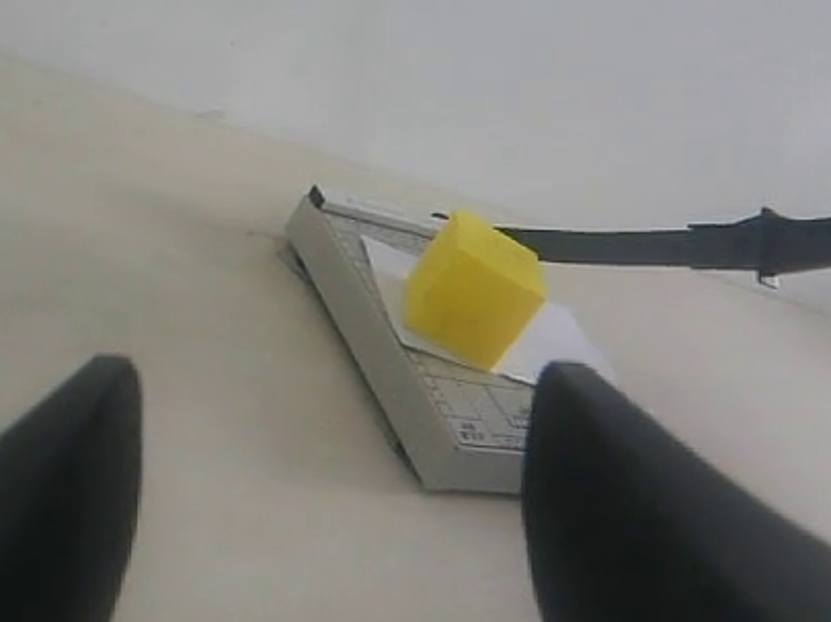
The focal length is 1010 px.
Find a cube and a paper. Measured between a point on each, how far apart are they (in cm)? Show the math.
Cube: at (475, 286), depth ≈ 56.8 cm
Paper: at (552, 337), depth ≈ 67.4 cm
Difference across the image ≈ 7.8 cm
Depth difference = 67.4 − 56.8 = 10.6 cm
Straight-line distance = √(difference across the image² + depth difference²) = √(7.8² + 10.6²) = 13.2 cm
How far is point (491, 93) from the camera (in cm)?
84.7
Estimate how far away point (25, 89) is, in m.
0.701
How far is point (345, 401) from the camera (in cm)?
54.5
